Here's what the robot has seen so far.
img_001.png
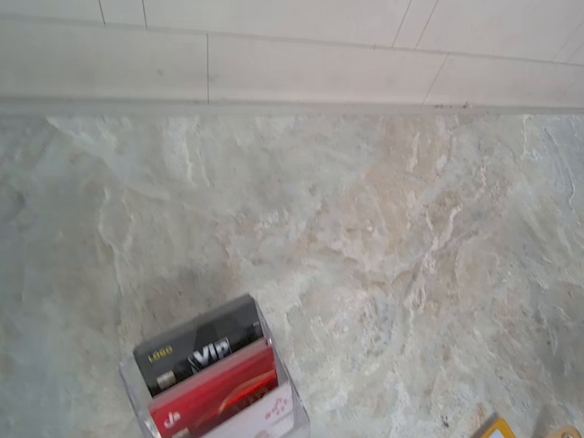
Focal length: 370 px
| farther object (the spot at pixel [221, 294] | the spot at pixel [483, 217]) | spot at pixel [483, 217] |
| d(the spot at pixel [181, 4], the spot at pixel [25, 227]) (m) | 0.249 |
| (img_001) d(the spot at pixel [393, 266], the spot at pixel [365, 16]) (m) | 0.287 |
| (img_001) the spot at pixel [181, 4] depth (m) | 0.414 |
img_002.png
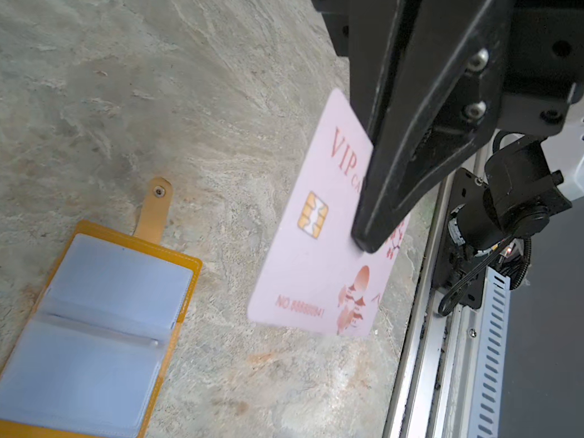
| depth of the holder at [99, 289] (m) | 0.324 |
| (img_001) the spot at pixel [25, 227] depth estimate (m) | 0.368 |
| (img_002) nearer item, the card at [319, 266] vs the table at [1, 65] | card |
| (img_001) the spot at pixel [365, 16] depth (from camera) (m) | 0.462 |
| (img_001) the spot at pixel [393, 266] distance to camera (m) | 0.417 |
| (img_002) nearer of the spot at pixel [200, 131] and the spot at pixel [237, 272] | spot at pixel [237, 272] |
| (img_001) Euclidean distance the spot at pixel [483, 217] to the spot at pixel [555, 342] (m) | 0.171 |
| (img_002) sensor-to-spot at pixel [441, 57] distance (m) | 0.103 |
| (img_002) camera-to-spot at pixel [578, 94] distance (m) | 0.126 |
